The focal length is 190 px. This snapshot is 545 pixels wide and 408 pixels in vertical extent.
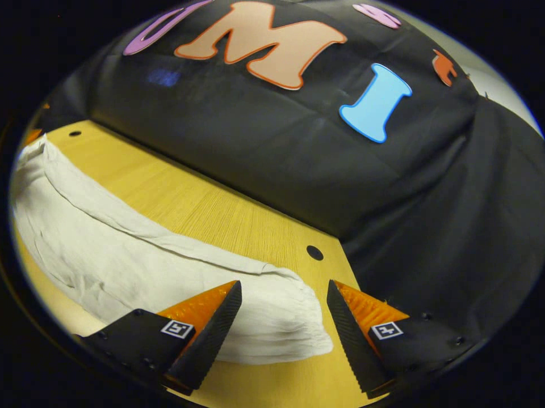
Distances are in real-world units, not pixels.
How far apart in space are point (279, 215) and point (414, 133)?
0.547m

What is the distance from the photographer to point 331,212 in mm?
532

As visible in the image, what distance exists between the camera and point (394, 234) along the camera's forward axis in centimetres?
60.5

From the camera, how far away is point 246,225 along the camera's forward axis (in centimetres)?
40.8

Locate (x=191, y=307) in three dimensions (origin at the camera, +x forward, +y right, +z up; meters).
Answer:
(0.090, -0.054, -0.074)

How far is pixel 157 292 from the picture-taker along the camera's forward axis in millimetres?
161

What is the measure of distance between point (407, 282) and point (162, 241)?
2.688ft

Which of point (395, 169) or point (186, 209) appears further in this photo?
point (395, 169)

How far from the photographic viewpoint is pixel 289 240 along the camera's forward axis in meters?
0.439

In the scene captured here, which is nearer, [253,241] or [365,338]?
[365,338]

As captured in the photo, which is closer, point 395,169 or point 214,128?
point 214,128

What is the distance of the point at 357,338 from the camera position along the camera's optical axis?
6.1 centimetres

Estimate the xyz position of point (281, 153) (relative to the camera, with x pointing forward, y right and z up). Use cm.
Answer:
(43.7, 2.1, 14.2)

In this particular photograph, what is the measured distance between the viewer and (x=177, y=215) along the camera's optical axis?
323mm

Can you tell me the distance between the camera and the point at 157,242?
213 millimetres

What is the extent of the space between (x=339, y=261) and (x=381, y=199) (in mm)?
270

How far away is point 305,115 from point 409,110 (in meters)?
0.364

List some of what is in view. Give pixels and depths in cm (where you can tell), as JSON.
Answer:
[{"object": "wooden table", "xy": [195, 209], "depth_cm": 36.5}, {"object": "pale trousers", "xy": [109, 255]}]
